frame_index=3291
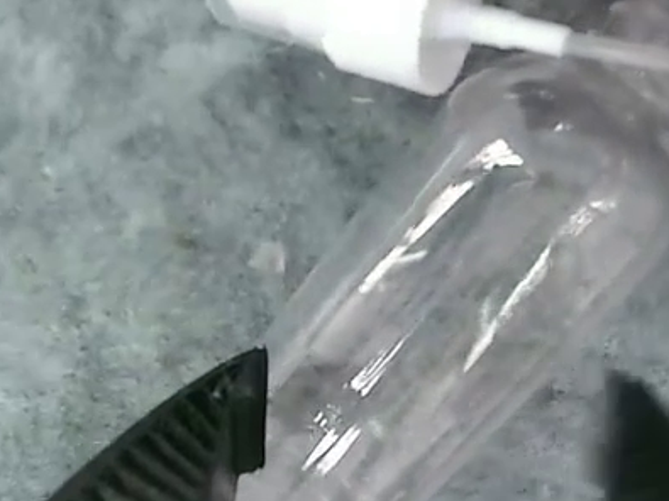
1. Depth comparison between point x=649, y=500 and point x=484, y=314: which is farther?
Point x=484, y=314.
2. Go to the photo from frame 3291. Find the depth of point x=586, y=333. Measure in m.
0.152 m.
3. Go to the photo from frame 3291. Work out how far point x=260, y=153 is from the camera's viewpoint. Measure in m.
0.154 m.
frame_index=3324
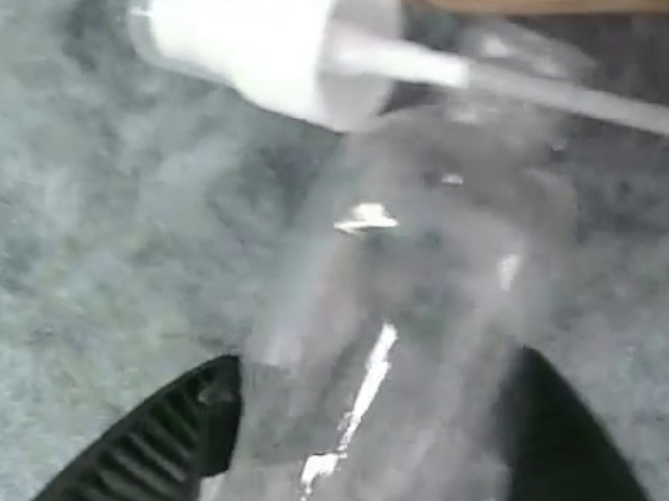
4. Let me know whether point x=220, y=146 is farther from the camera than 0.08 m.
Yes.
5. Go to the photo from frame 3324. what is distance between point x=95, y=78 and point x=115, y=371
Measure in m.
0.063 m.
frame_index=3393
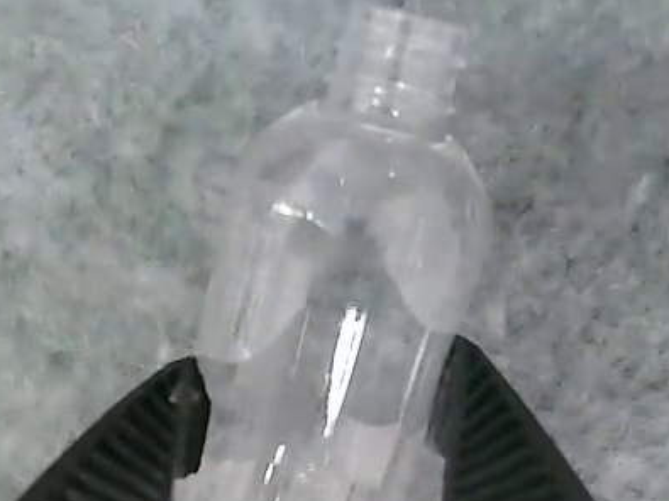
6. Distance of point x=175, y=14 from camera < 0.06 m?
No.
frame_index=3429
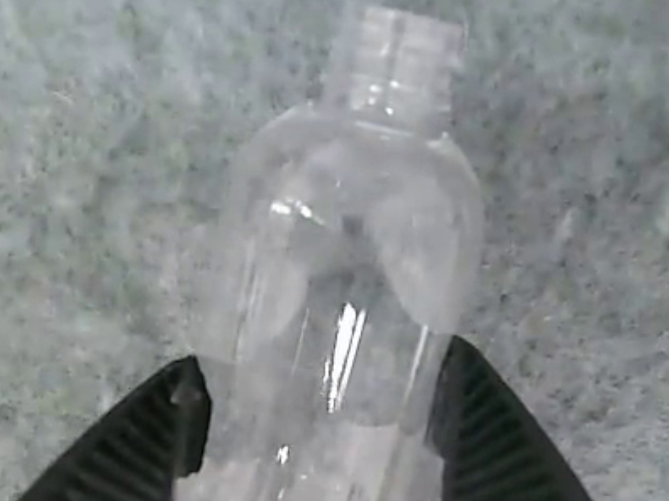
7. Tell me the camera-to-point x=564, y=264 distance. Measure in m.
0.149 m.
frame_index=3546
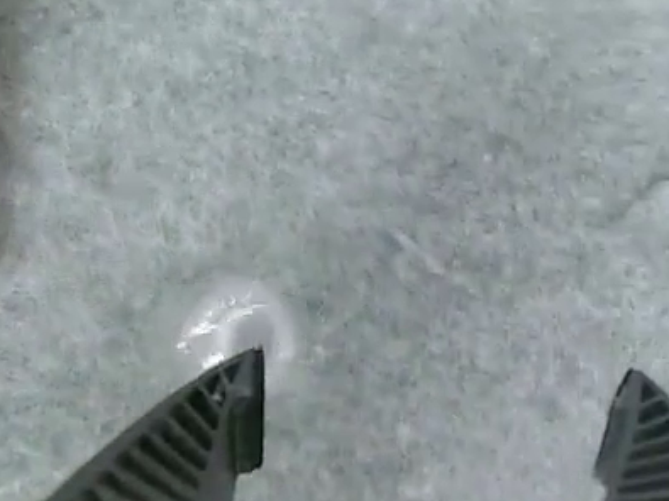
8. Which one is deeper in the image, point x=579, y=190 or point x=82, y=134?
Point x=579, y=190.
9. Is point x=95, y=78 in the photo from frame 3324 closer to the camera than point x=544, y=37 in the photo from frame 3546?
Yes.
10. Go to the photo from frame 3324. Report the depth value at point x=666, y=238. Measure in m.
0.137 m.
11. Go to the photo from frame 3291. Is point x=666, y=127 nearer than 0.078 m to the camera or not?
No.
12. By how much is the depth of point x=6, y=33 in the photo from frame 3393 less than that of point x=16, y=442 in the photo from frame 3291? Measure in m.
0.051 m.
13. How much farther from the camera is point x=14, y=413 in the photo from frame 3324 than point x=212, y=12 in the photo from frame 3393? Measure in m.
0.049 m.
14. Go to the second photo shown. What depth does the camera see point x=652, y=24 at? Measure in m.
0.129 m.
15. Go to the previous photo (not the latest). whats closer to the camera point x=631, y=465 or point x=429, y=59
Point x=429, y=59.
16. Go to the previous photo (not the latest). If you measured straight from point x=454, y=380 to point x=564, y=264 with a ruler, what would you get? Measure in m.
0.041 m.
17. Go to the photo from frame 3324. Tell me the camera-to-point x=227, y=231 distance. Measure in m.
0.156 m.
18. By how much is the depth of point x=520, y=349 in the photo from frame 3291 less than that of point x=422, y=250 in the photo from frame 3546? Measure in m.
0.179 m.
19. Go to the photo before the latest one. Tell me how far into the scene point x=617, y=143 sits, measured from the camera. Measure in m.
0.141 m.
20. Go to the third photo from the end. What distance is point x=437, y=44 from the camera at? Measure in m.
0.131 m.
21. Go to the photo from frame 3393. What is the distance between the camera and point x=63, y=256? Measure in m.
0.149 m.
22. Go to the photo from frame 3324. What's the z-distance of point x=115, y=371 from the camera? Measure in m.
0.170 m.
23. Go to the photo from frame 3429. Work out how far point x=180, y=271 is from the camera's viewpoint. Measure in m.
0.148 m.
